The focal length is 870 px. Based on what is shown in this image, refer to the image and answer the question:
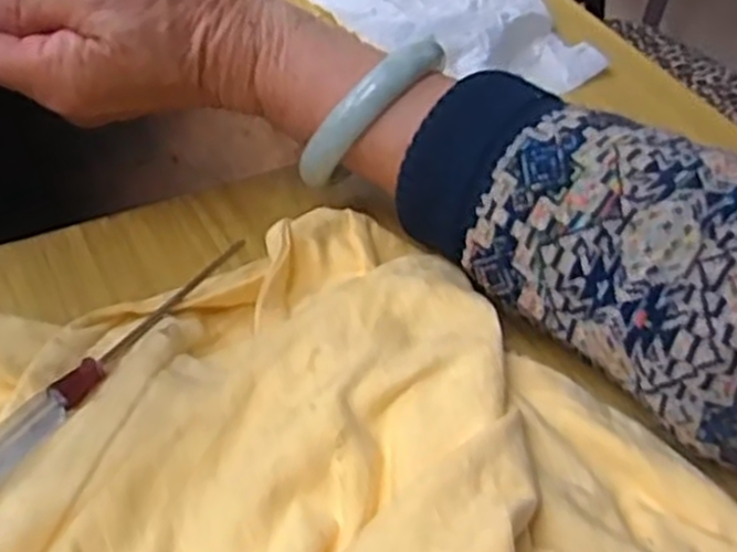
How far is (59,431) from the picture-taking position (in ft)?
0.887

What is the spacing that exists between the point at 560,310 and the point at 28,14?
0.720 ft

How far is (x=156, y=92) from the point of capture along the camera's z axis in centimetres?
32.2

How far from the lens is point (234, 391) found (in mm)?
267

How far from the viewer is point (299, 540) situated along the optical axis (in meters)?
0.237

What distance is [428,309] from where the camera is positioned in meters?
0.290

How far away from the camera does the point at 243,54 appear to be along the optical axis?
0.318m

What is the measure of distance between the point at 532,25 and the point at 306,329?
0.852ft

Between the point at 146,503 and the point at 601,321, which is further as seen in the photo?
the point at 601,321

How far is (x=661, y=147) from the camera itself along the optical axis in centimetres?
29.3

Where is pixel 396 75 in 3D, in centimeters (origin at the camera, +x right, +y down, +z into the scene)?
(1.0, -7.0, 30.7)

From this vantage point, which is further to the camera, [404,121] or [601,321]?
[404,121]

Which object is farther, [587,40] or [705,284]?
[587,40]

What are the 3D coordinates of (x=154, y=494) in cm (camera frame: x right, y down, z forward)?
(-6.2, 6.3, 25.0)

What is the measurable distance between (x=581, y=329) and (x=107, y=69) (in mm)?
188

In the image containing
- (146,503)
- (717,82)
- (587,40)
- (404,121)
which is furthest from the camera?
(717,82)

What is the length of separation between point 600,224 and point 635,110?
0.181m

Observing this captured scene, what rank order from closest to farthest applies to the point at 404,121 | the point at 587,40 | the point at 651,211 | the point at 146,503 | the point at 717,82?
1. the point at 146,503
2. the point at 651,211
3. the point at 404,121
4. the point at 587,40
5. the point at 717,82

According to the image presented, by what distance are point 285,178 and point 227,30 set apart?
0.249 ft

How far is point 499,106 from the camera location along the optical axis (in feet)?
0.993

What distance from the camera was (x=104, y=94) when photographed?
12.50 inches

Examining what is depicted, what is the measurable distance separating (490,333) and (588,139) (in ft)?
0.241

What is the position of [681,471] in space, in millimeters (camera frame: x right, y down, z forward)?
(95, 60, 269)
